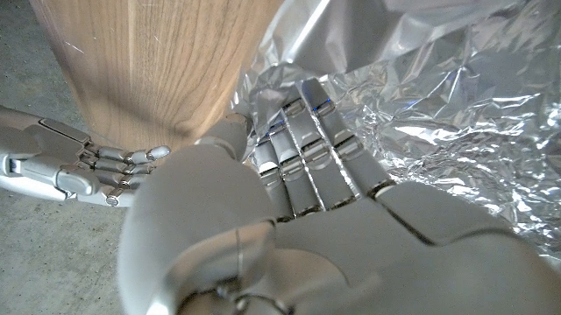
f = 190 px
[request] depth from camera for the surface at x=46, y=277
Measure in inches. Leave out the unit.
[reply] 21.6
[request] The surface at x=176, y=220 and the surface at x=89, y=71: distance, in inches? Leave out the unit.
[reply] 14.5
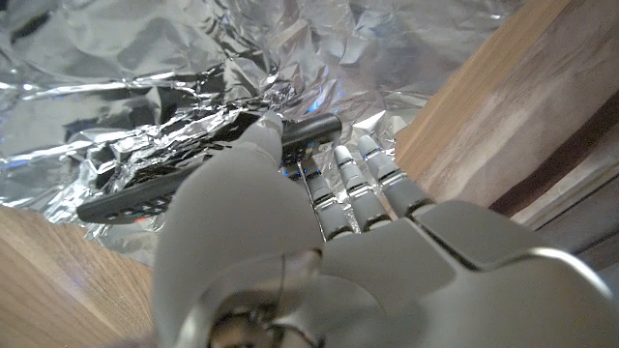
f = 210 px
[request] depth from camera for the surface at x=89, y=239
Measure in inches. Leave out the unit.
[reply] 6.7
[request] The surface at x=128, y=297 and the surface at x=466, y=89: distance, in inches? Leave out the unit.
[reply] 21.2
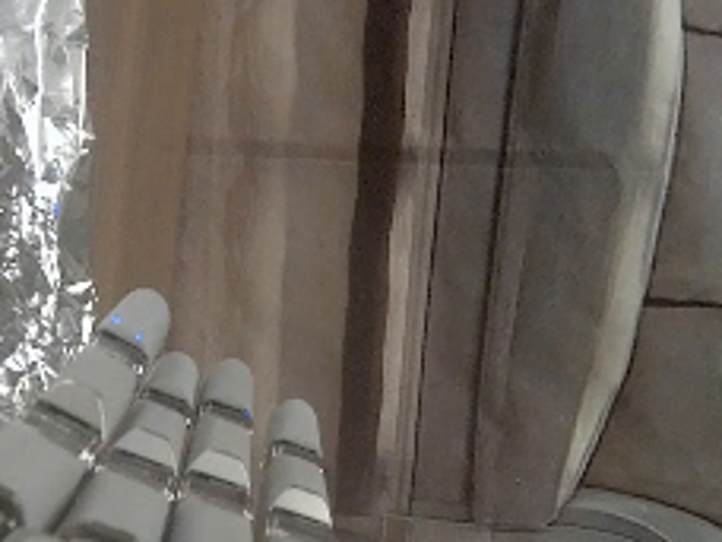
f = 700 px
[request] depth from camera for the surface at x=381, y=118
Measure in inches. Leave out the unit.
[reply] 24.4
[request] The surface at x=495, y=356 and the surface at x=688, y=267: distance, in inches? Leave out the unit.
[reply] 6.2
